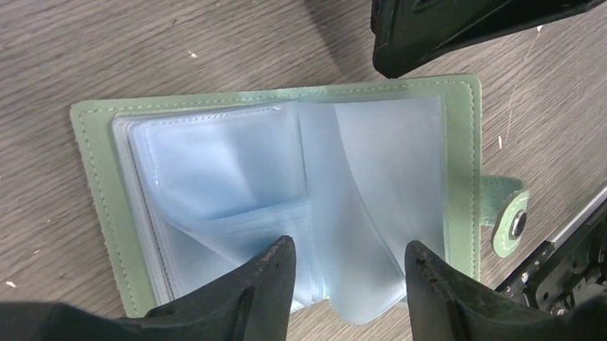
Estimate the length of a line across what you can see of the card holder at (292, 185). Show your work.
Real size ≈ 9.8 cm
Edge pixels: (295, 88), (310, 303)
Size in pixels = √((310 − 295)² + (303 − 88)²) = 216 px
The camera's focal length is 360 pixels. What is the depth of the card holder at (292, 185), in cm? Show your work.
Distance = focal length × real size / size in pixels = 360 × 9.8 / 216 = 16.3 cm
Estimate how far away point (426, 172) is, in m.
0.137
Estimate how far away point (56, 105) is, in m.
0.123
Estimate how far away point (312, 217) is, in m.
0.155
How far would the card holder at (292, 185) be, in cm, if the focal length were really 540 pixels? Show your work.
Distance = focal length × real size / size in pixels = 540 × 9.8 / 216 = 24.5 cm
